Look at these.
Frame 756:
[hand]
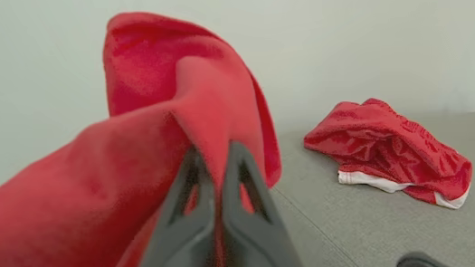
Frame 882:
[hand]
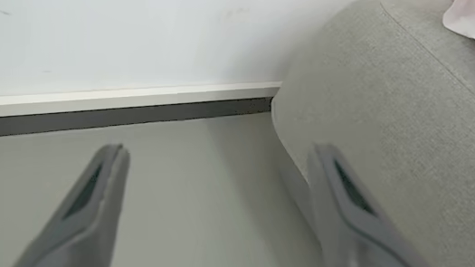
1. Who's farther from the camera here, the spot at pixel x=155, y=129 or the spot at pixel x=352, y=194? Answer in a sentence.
From the camera's viewpoint, the farther of the spot at pixel x=155, y=129 and the spot at pixel x=352, y=194 is the spot at pixel x=155, y=129.
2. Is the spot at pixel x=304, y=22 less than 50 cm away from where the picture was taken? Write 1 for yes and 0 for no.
0
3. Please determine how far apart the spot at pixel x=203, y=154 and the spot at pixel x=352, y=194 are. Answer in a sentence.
distance from the spot at pixel x=203, y=154 to the spot at pixel x=352, y=194 is roughly 63 cm
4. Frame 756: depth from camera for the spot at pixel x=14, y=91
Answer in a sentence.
The camera depth at the spot at pixel x=14, y=91 is 56 cm.
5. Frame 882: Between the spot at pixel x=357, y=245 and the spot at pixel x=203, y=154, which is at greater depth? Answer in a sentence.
Of the spot at pixel x=357, y=245 and the spot at pixel x=203, y=154, the one with the larger depth is the spot at pixel x=203, y=154.
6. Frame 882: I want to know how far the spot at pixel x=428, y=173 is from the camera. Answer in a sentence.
By my estimate, the spot at pixel x=428, y=173 is 44 cm from the camera.
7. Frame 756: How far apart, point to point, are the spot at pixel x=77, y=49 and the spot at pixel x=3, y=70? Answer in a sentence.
The segment joining the spot at pixel x=77, y=49 and the spot at pixel x=3, y=70 has a length of 10 cm.
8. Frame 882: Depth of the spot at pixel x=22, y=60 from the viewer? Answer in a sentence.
From the lens, the spot at pixel x=22, y=60 is about 53 cm away.
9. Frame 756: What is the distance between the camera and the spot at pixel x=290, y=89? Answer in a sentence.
Measured from the camera, the spot at pixel x=290, y=89 is 87 cm away.
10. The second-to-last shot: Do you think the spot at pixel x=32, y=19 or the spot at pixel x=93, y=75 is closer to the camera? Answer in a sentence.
Between the spot at pixel x=32, y=19 and the spot at pixel x=93, y=75, the one closer to the camera is the spot at pixel x=32, y=19.
